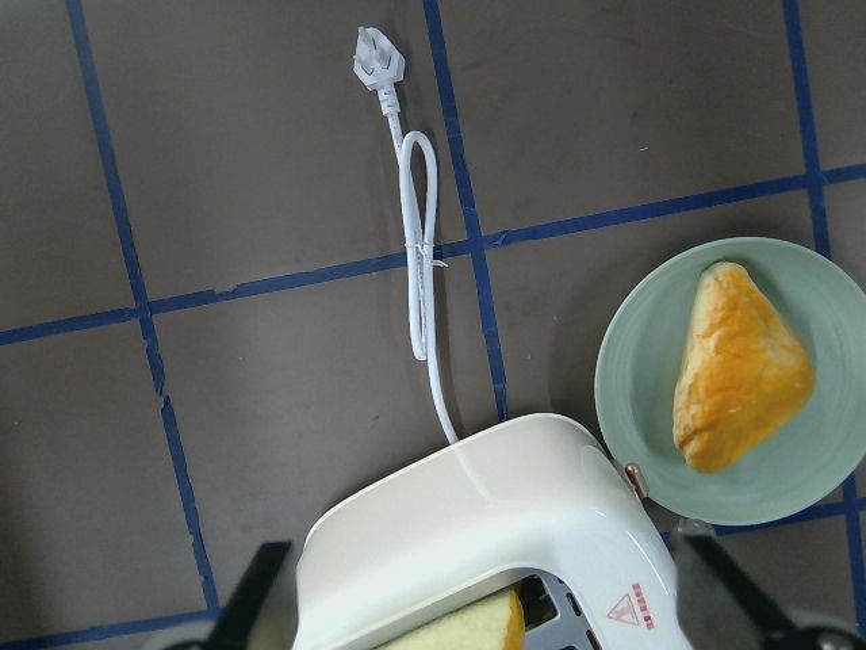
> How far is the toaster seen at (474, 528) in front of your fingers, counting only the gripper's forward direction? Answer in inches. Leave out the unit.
6.0
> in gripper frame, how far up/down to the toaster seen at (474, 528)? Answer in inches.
2.3 down
